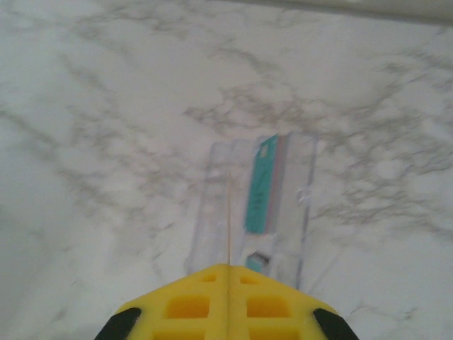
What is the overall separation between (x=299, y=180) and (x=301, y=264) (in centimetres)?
9.3

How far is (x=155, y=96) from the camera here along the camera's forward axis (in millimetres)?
355

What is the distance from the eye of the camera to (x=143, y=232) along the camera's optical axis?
0.321 m

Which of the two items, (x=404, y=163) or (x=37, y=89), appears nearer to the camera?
(x=404, y=163)

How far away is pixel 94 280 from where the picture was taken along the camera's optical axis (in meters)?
0.313

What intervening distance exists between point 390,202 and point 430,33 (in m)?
0.225

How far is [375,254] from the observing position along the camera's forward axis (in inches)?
11.86

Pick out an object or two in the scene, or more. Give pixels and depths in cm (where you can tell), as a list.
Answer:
- clear plastic stand (212, 212)
- teal credit card (263, 185)
- tan-gold credit card (228, 220): 31.8 cm

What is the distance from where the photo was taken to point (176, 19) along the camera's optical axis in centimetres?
37.7

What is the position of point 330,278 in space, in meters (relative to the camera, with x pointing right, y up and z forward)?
(0.113, -0.114, 0.299)

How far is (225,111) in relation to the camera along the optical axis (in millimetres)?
345

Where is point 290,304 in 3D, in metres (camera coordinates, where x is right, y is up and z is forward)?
(0.015, -0.031, 0.066)

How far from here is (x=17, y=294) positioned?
315 mm

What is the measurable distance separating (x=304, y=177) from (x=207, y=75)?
176 mm

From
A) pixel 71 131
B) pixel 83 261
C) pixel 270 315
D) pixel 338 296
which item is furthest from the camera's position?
pixel 71 131

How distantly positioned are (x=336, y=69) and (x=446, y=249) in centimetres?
24.0

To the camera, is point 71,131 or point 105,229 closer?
point 105,229

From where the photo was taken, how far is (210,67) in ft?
1.176
